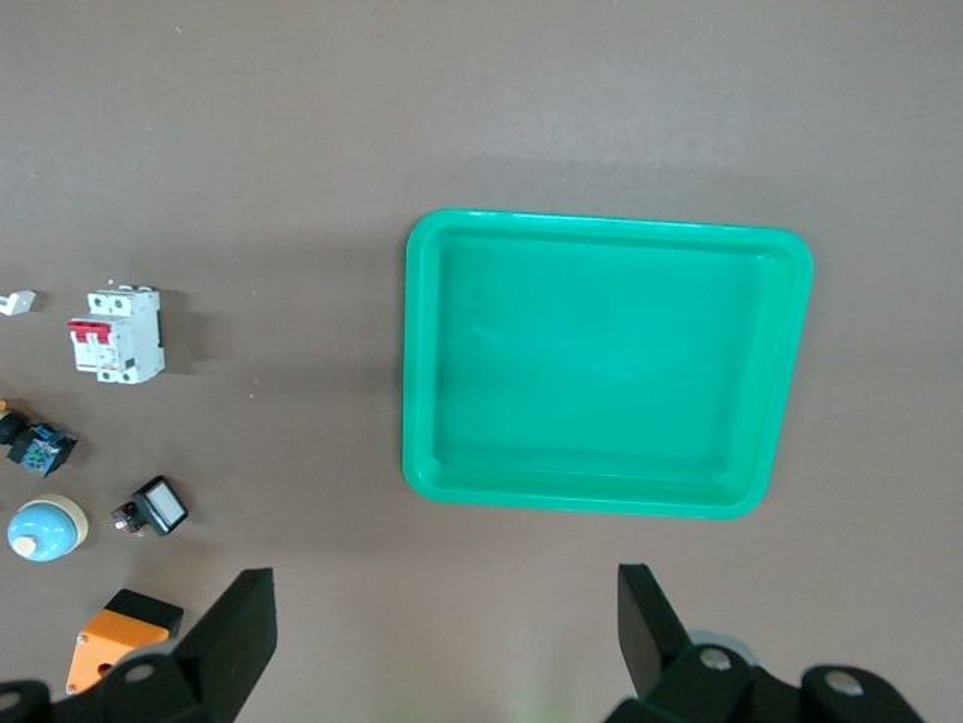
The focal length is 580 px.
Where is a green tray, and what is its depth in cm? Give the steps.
Position in the image: (599, 362)
Edge pixels: (405, 353), (790, 376)
Size in pixels = sqrt((790 - 405)**2 + (376 - 353)**2) = 386 px
Physical size ~ 32.9 cm
Distance = focal length * physical size / size in pixels = 580 * 32.9 / 386 = 49.4 cm
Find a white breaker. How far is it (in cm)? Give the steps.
Position in the image: (115, 339)
Edge pixels: (112, 290), (120, 383)
Size in pixels = sqrt((120 - 112)**2 + (383 - 290)**2) = 93 px
Physical size ~ 7.9 cm
Distance = focal length * physical size / size in pixels = 580 * 7.9 / 93 = 49.3 cm
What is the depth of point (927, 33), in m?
0.442
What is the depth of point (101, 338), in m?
0.461
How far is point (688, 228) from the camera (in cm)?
47.0
